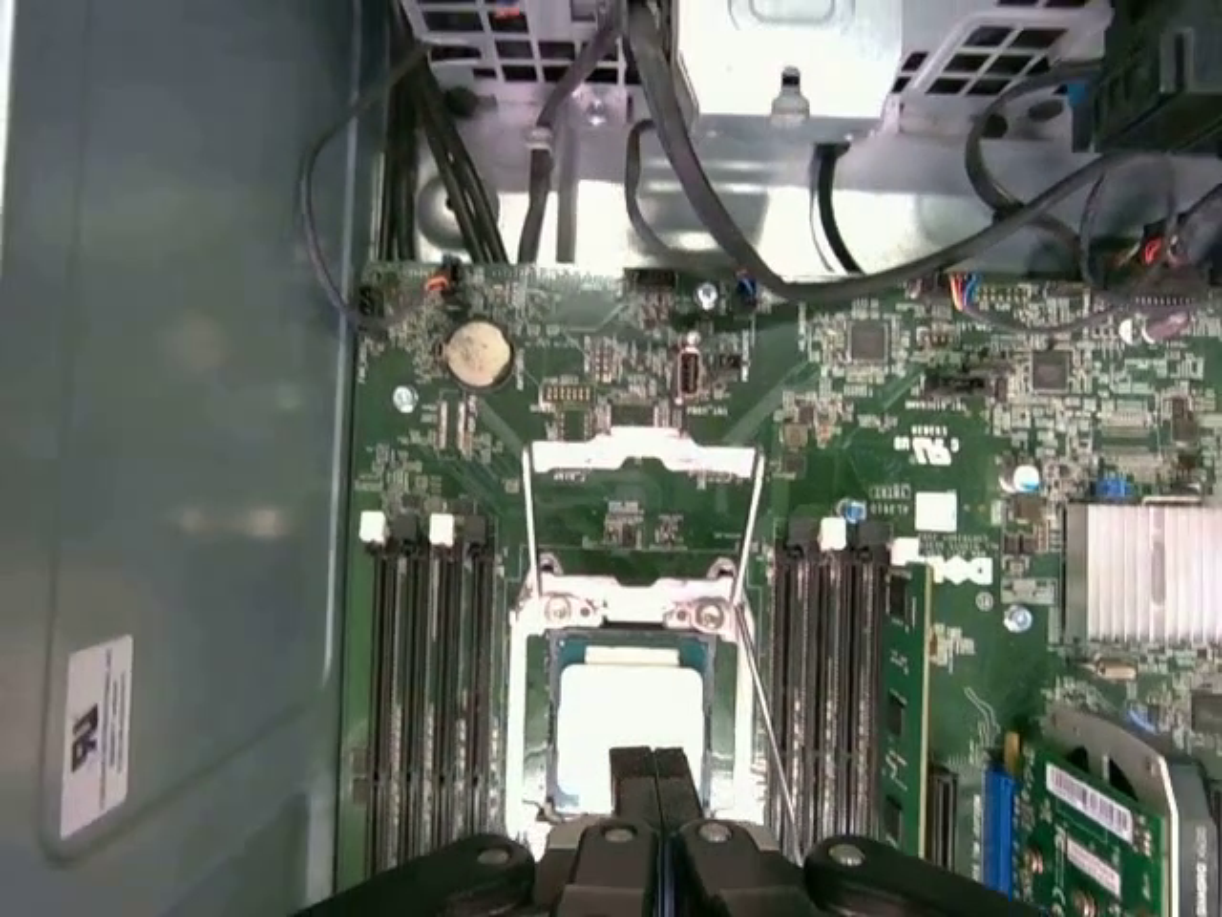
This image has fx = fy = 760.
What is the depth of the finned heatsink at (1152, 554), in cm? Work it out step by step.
Real size ≈ 4.1 cm
Opposite edges: (1151, 642), (1154, 506)
Apparent size = √((1154 - 1151)² + (642 - 506)²) = 136 px
Depth = focal length × real size / apparent size = 760 × 4.1 / 136 = 22.9 cm
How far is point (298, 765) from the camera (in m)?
0.213
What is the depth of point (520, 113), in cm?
26.0
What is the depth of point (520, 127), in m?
0.260
